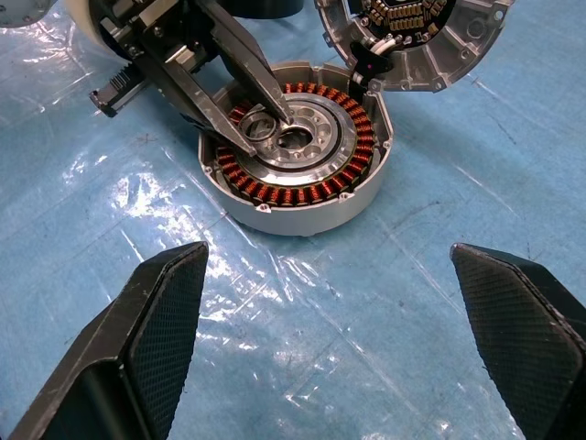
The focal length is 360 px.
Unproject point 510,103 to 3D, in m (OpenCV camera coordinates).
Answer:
(0.138, -0.072, 0.223)

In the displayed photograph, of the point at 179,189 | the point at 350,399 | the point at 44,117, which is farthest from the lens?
the point at 44,117

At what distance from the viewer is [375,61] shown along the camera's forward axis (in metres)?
0.176

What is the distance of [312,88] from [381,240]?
0.296 ft

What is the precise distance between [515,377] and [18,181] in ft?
0.854

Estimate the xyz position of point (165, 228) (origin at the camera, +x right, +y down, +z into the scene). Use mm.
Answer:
(-66, 5, 194)

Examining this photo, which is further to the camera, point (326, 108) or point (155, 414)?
point (326, 108)

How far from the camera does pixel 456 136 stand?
21.1 cm

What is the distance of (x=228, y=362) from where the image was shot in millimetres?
160

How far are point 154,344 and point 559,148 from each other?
0.236 meters

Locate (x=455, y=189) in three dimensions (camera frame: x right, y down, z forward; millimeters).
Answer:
(90, -16, 195)

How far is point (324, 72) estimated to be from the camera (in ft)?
0.649

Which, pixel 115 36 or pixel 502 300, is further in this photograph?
pixel 115 36

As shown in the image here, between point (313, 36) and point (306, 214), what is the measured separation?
0.539ft

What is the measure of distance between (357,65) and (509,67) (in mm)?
126

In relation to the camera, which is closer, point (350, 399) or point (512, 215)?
point (350, 399)

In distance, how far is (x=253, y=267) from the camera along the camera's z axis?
0.180 meters

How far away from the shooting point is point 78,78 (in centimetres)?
25.7

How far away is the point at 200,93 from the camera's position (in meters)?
0.168

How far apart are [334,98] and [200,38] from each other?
0.075m

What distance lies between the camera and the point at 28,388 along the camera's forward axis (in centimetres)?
16.0

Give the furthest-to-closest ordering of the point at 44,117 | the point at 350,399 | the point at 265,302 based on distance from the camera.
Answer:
the point at 44,117 > the point at 265,302 > the point at 350,399

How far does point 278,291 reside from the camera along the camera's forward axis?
0.570ft
